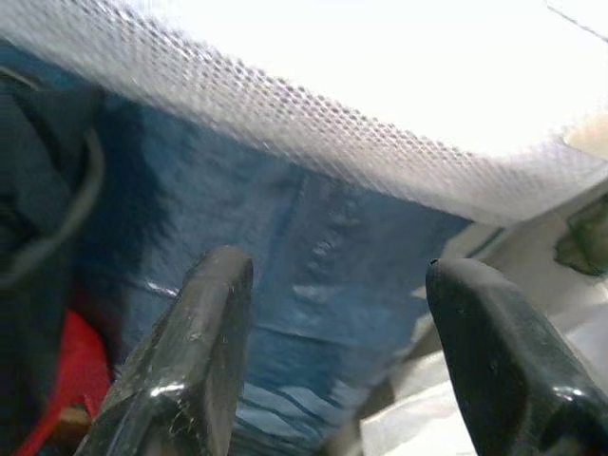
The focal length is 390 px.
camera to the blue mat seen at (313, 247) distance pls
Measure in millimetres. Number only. 383
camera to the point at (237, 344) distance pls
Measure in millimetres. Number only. 76
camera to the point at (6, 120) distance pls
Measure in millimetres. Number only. 191
